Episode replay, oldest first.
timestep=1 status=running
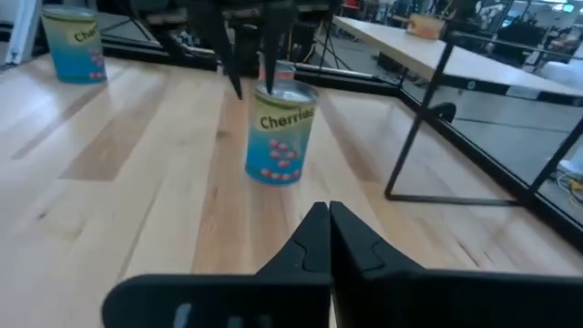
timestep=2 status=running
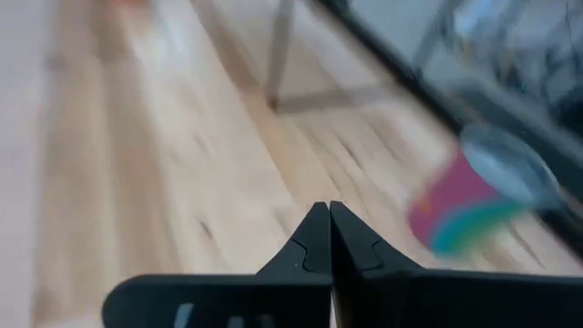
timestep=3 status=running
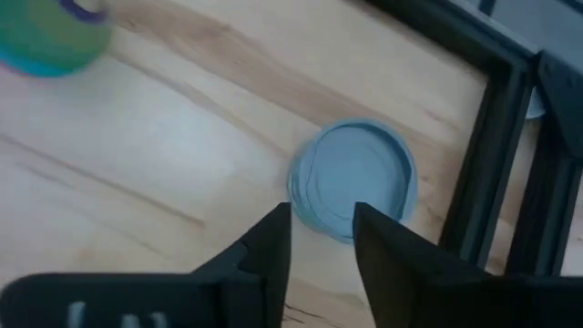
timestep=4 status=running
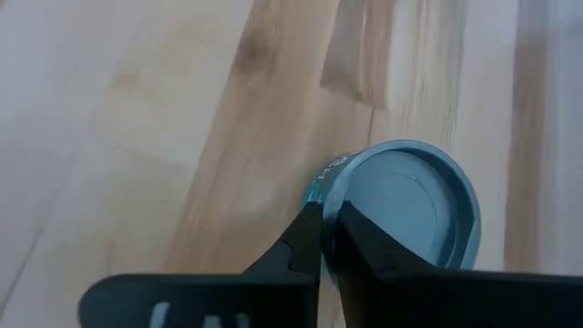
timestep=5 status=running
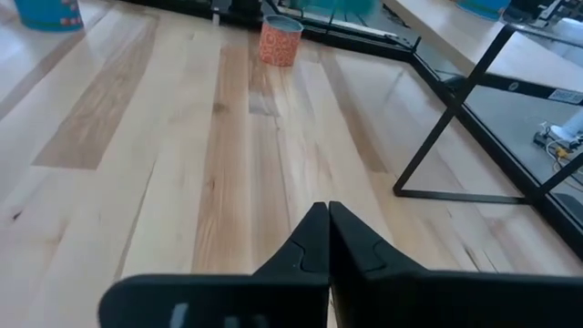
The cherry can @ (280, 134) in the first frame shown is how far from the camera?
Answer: ~29.2 centimeters
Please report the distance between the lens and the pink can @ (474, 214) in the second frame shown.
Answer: ~20.0 centimeters
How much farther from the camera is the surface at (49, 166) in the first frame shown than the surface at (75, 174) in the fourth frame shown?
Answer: 17.5 centimeters
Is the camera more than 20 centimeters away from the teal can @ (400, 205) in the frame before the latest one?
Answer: no
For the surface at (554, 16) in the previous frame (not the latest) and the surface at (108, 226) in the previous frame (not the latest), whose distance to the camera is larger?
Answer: the surface at (554, 16) in the previous frame (not the latest)
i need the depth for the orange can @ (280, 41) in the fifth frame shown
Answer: ~45.0 centimeters
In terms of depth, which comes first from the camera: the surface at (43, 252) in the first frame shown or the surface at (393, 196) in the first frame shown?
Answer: the surface at (43, 252) in the first frame shown
